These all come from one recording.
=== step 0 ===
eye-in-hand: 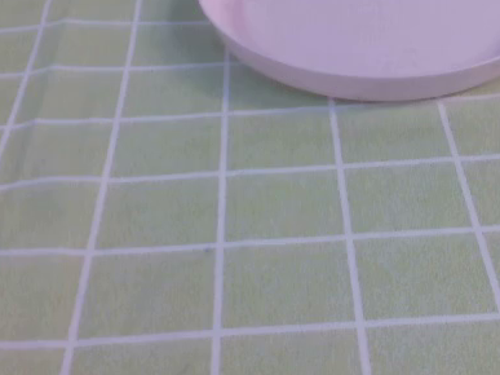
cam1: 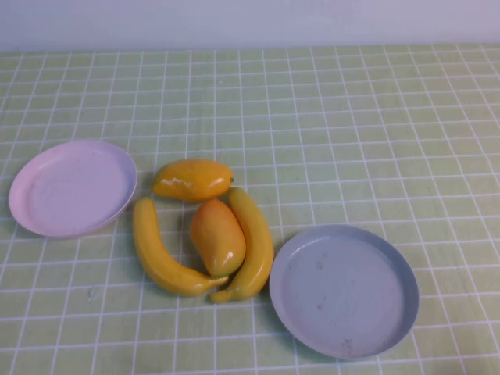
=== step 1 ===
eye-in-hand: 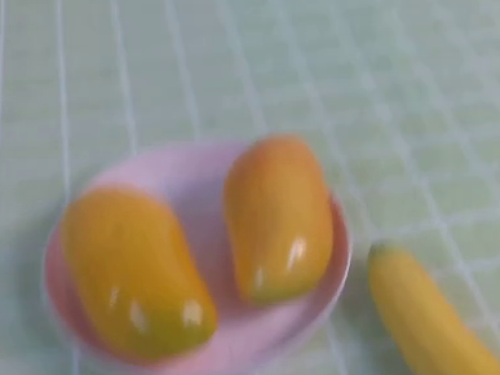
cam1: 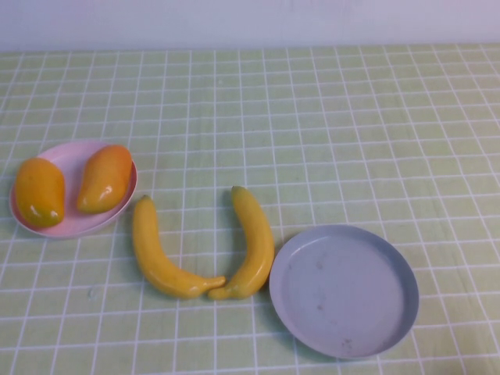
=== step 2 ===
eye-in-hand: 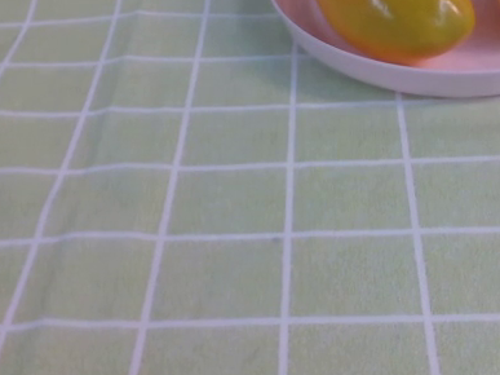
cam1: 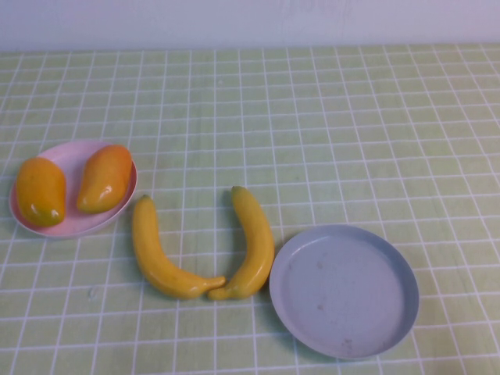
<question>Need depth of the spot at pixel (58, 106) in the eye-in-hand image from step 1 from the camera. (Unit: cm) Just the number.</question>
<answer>63</answer>
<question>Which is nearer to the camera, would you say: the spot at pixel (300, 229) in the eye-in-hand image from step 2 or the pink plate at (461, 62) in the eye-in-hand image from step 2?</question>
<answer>spot at pixel (300, 229) in the eye-in-hand image from step 2</answer>
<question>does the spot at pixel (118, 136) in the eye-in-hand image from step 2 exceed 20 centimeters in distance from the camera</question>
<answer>Yep</answer>
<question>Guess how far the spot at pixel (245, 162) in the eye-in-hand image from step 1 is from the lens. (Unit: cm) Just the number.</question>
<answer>49</answer>
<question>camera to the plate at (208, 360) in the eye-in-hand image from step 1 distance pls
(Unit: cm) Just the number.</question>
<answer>44</answer>
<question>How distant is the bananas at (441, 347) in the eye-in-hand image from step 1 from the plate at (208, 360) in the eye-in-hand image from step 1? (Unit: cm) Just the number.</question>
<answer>13</answer>
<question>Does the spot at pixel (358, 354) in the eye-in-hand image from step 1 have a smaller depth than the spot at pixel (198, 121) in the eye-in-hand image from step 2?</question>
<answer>Nope</answer>
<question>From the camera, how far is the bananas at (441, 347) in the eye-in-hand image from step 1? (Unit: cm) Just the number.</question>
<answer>41</answer>
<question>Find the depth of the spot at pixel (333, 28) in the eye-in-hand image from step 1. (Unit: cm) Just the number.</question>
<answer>69</answer>
